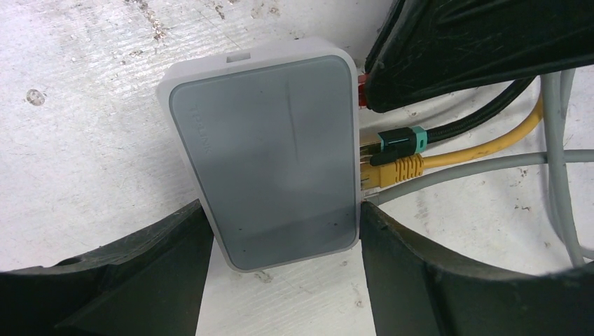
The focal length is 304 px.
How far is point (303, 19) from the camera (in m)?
0.148
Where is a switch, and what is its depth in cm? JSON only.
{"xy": [270, 154], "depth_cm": 11.9}
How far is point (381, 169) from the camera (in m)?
0.142
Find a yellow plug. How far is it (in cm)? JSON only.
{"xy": [396, 170], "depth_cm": 14.4}
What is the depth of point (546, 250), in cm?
23.5
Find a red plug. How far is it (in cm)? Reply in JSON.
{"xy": [362, 93], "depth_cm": 11.9}
